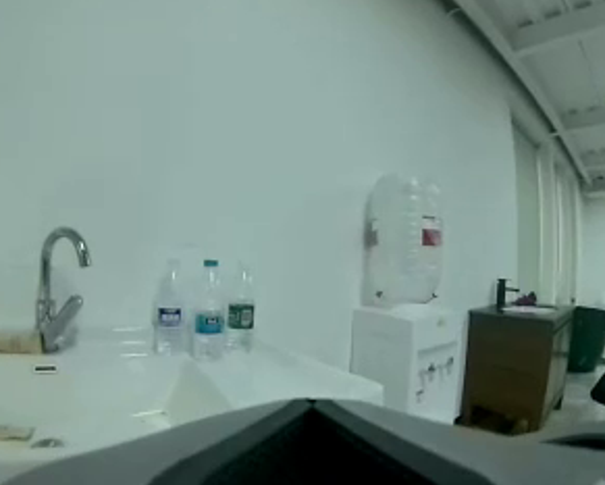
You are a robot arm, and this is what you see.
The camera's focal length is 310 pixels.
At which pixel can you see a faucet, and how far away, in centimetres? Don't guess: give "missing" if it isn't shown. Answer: <55, 329>, 51.9 cm
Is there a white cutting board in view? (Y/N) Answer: N
